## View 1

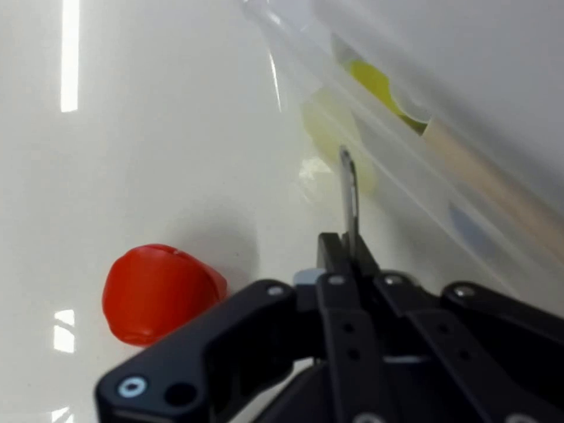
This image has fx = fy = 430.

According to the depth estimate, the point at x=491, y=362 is 4 inches from the camera.
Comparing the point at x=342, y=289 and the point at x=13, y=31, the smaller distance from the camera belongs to the point at x=342, y=289.
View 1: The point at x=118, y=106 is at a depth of 11 inches.
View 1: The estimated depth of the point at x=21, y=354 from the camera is 9 inches.
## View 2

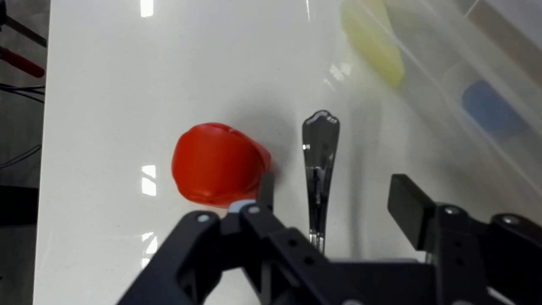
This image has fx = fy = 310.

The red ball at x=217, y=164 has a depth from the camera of 7 inches.
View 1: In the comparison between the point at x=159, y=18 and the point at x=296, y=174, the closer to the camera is the point at x=296, y=174.
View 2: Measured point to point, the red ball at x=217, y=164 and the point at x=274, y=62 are 4 inches apart.
